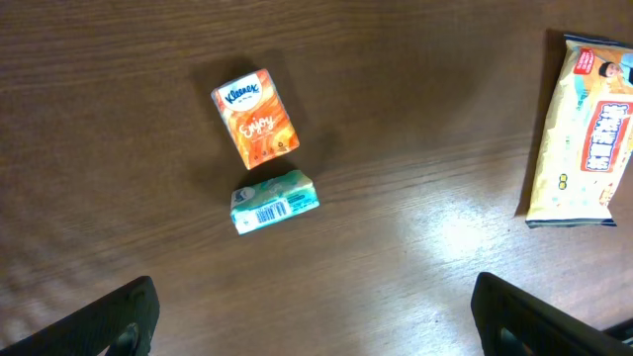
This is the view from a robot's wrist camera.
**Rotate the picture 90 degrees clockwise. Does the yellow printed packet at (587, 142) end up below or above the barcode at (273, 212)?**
Below.

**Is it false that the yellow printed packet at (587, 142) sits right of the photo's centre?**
No.

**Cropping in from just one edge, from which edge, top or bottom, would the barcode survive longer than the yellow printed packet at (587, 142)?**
Top.

